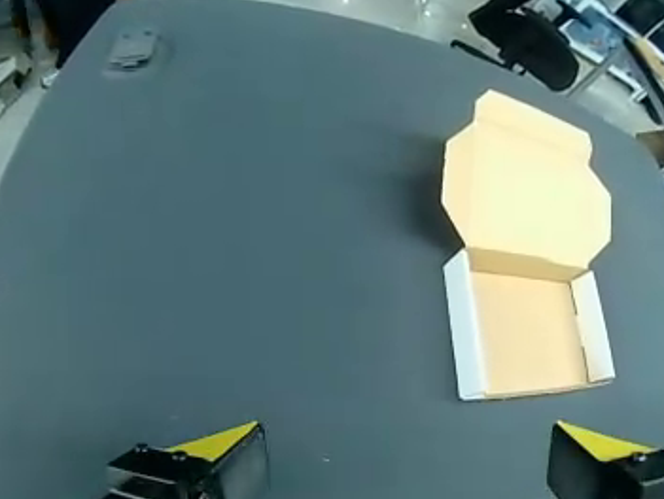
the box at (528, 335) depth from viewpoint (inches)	15.8
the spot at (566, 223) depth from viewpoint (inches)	16.2
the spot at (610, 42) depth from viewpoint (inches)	89.4
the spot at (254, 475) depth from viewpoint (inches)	3.8
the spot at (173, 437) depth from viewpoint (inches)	10.9
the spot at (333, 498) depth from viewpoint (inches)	11.2
